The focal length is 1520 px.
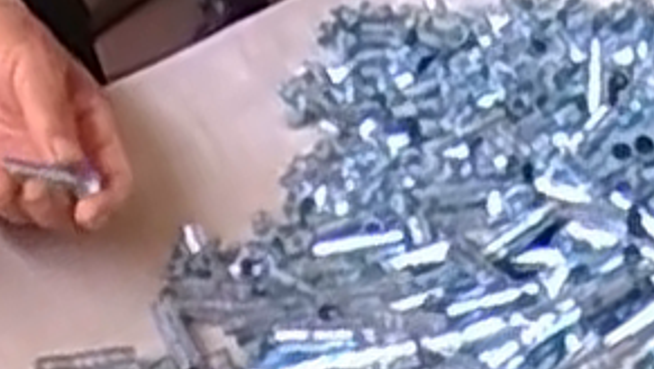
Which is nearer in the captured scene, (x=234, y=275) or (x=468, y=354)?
(x=468, y=354)

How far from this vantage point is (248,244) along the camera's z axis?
2.248ft

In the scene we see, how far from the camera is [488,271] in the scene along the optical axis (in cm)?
65.6

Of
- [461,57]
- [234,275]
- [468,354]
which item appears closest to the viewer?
[468,354]

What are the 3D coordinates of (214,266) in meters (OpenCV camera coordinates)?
(-0.049, 0.036, 0.670)

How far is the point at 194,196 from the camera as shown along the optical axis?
0.71 metres

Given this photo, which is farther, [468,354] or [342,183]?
[342,183]

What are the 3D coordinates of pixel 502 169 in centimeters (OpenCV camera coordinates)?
(7.8, -0.7, 69.0)

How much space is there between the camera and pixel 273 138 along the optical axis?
757mm

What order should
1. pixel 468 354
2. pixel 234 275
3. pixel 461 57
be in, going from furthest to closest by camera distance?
pixel 461 57, pixel 234 275, pixel 468 354

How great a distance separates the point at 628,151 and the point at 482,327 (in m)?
0.11

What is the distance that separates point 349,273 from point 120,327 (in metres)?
0.10

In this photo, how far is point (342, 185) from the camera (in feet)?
2.34

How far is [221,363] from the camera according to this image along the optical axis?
24.98 inches

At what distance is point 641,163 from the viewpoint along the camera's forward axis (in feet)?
2.16

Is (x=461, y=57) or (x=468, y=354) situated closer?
(x=468, y=354)

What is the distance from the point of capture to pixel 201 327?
65.4 cm

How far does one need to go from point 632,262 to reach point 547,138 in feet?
0.31

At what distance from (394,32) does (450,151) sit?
113 millimetres

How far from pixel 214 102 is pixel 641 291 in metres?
0.26

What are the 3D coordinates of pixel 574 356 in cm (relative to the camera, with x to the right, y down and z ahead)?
(9.1, 6.3, 57.6)

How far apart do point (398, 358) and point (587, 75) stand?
0.19 metres

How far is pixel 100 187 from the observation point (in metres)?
0.64
